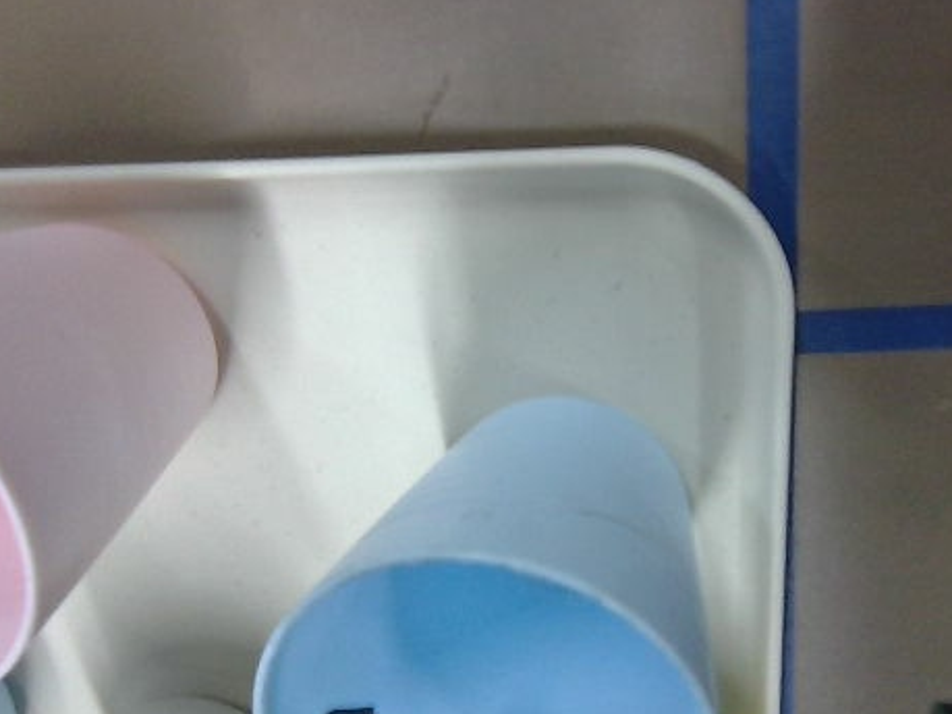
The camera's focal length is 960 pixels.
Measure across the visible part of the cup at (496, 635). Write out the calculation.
Physical size ≈ 6.8 cm
Endpoints: (272, 635), (704, 635)
Size in the image = 704 − 272 = 432 px
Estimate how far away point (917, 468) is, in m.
0.215
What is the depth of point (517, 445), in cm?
18.9
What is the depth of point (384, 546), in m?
0.146
